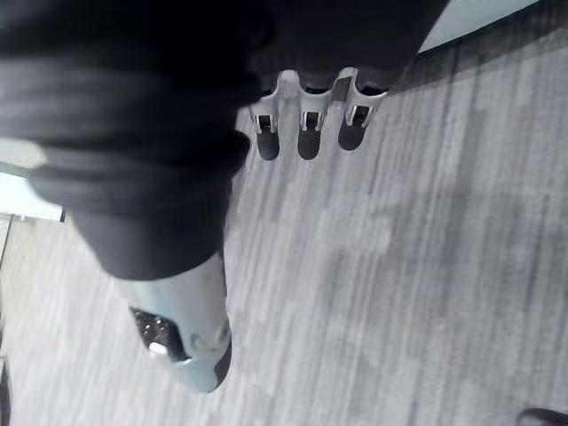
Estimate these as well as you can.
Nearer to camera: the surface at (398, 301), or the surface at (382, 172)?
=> surface at (398, 301)
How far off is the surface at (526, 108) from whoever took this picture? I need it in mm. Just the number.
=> 522
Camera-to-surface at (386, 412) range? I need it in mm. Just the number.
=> 573
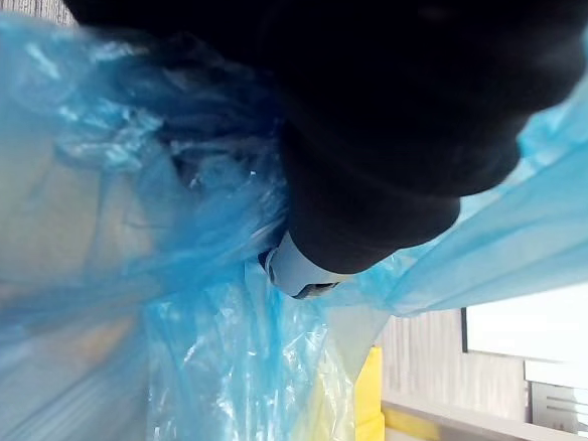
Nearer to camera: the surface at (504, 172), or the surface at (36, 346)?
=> surface at (504, 172)
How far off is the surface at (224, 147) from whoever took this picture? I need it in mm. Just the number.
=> 101
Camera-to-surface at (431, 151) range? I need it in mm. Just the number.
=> 56
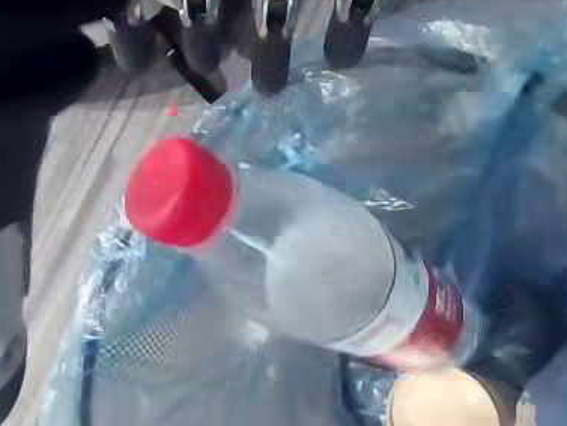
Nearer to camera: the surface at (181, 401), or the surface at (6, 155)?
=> surface at (6, 155)
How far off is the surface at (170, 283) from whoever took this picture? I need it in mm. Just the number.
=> 236
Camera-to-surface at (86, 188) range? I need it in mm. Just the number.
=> 719
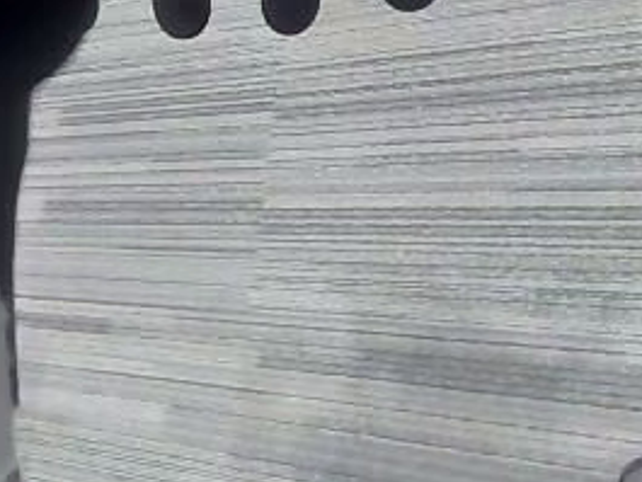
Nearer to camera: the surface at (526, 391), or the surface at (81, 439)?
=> surface at (526, 391)
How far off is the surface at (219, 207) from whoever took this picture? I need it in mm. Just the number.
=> 740
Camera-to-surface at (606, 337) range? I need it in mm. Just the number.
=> 591
